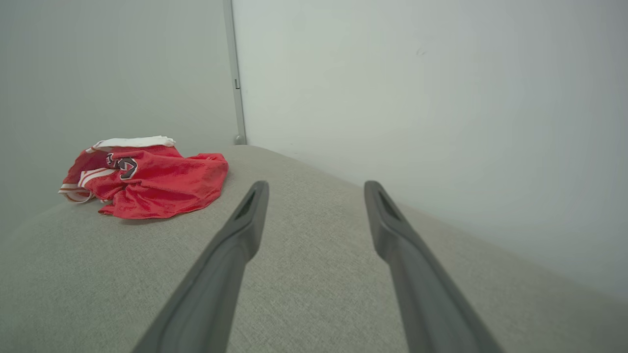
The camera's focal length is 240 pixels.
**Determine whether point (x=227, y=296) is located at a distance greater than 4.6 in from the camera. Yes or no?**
no

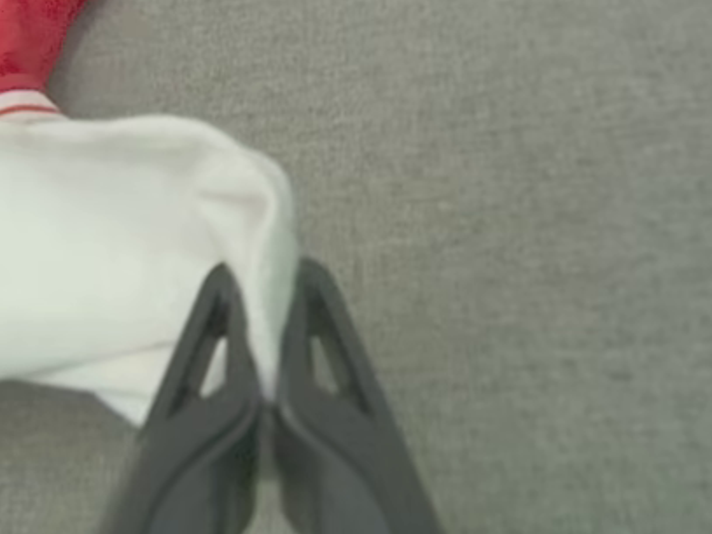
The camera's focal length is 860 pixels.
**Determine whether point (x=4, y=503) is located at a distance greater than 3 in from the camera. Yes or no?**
yes

